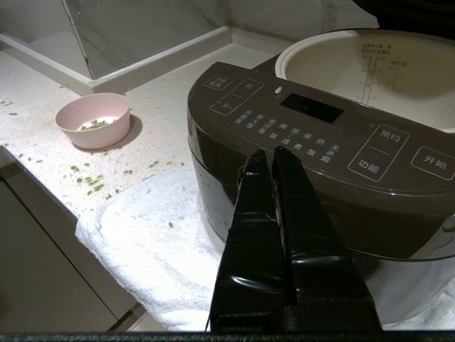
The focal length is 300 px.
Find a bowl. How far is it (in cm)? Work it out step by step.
Location: (97, 133)
Endpoints: (60, 129), (130, 114)
Size in the image = sqrt((130 - 60)^2 + (129 - 114)^2) = 72 px
Actual size: about 12.2 cm
Distance = focal length * actual size / size in the image = 300 * 12.2 / 72 = 50.8 cm
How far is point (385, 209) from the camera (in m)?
0.15
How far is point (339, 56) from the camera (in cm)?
39.6
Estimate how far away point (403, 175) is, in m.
0.16
